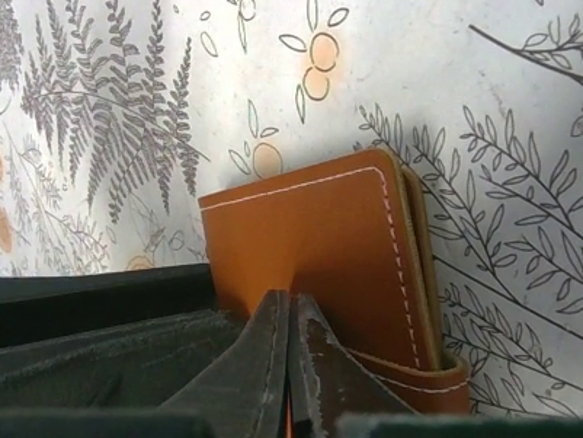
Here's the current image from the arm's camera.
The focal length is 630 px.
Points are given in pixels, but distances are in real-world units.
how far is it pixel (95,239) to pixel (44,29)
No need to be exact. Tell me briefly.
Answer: About 9 centimetres.
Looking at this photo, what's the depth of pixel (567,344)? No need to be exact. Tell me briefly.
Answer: Somewhere near 12 centimetres.
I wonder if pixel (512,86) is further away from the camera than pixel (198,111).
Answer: nope
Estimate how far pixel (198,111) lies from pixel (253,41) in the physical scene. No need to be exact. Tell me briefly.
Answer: About 3 centimetres apart.
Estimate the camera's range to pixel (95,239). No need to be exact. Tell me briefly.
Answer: Depth: 27 centimetres.
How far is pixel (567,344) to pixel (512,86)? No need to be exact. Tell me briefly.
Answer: 5 centimetres or so.
